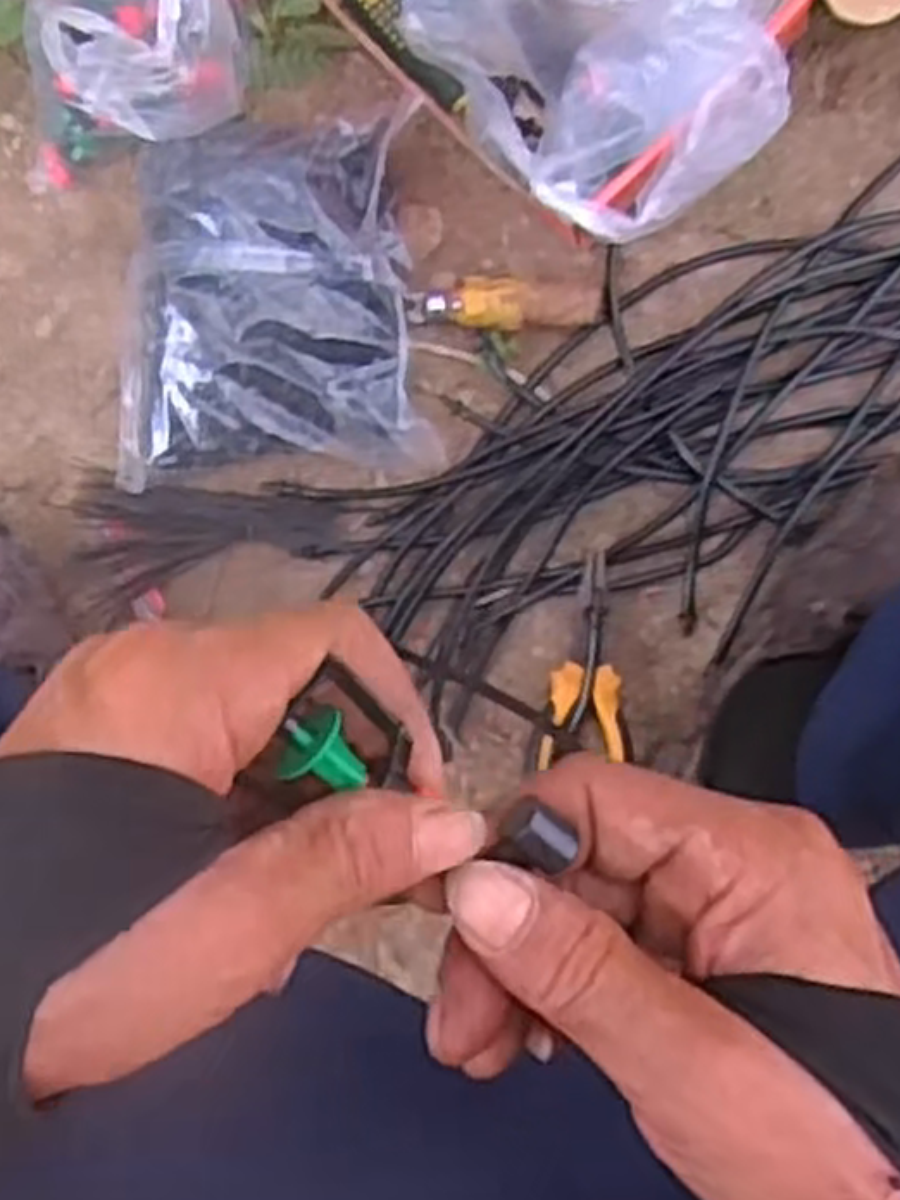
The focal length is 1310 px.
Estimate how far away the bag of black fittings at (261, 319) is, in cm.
75.5
